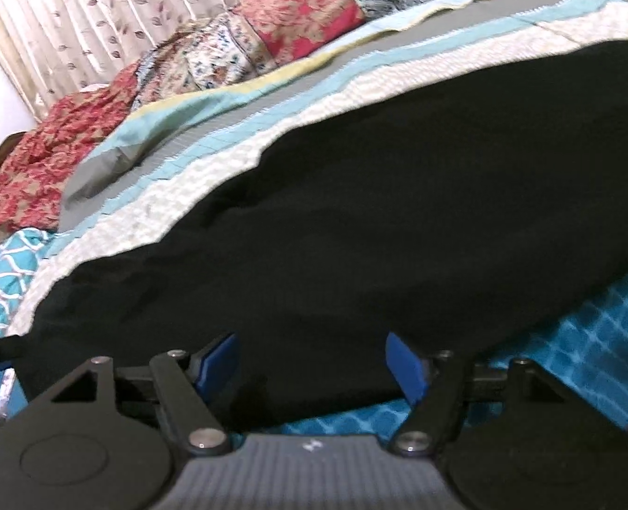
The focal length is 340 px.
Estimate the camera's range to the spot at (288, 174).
269 mm
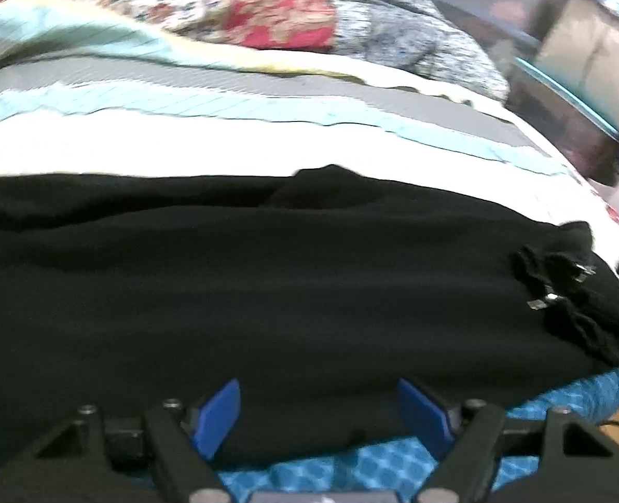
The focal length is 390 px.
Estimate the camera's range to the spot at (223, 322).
204 mm
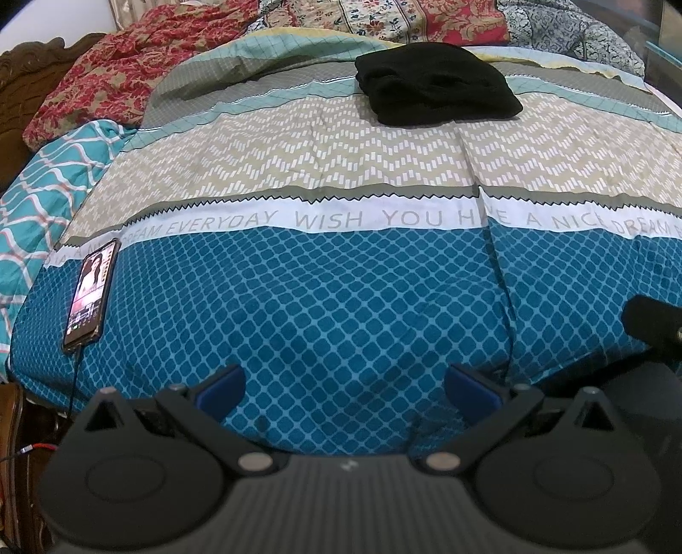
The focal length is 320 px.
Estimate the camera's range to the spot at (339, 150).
356 mm
